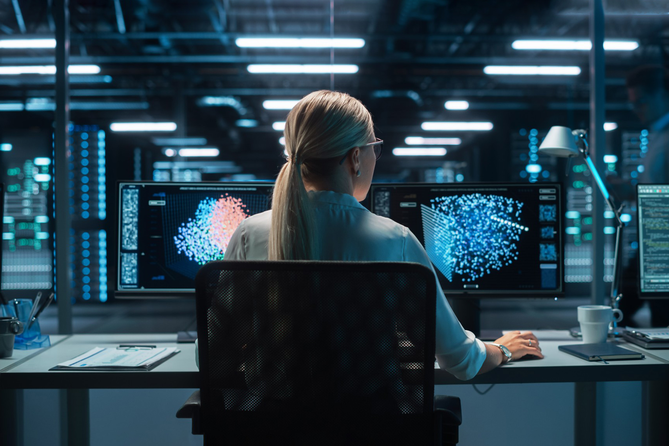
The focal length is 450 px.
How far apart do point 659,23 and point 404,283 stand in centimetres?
544

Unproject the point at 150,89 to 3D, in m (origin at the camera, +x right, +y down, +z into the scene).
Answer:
(-2.89, -2.09, 7.09)

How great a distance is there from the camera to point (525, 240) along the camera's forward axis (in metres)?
1.56

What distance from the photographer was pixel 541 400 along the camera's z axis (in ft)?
6.79

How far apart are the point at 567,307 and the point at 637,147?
5132mm

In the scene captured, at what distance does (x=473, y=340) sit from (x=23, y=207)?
19.4 feet

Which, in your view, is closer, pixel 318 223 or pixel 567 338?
pixel 318 223

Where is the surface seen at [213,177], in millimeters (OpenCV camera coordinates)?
(-1436, -541, 5359)

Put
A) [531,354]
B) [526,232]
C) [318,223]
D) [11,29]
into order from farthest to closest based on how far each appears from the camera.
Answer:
1. [11,29]
2. [526,232]
3. [531,354]
4. [318,223]

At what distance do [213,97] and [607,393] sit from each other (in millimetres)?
6497

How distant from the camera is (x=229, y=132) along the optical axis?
6.80 metres

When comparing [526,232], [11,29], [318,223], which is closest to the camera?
[318,223]

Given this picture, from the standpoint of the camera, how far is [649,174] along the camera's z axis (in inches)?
88.1

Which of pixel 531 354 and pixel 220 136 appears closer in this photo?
pixel 531 354

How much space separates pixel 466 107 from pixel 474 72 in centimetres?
56

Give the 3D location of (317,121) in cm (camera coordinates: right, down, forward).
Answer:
(-3, -21, 92)

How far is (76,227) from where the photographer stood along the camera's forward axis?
540 cm

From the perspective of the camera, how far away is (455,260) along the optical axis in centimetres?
156

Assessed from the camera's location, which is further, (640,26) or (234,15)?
(234,15)

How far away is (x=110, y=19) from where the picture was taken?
618cm

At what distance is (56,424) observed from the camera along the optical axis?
1.91 m

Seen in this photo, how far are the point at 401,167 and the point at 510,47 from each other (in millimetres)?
2666

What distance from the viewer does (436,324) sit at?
2.85ft
